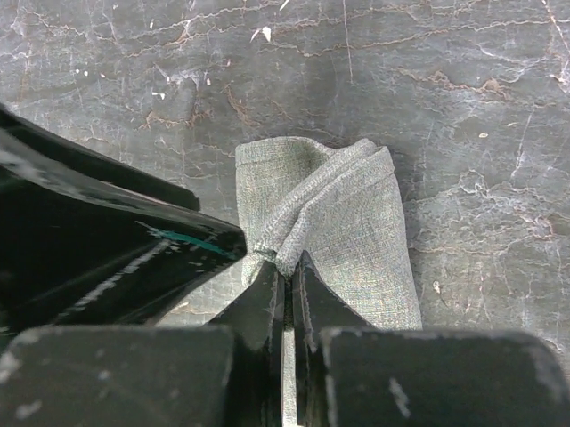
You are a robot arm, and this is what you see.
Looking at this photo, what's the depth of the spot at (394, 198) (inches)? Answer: Around 6.8 in.
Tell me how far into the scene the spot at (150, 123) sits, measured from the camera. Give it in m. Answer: Around 0.234 m.
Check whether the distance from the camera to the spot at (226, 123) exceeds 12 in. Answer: Nope.
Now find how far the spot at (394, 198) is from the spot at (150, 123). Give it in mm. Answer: Around 151 mm.
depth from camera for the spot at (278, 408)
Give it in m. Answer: Around 0.066 m.
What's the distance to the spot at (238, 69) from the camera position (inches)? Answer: Around 8.4 in.
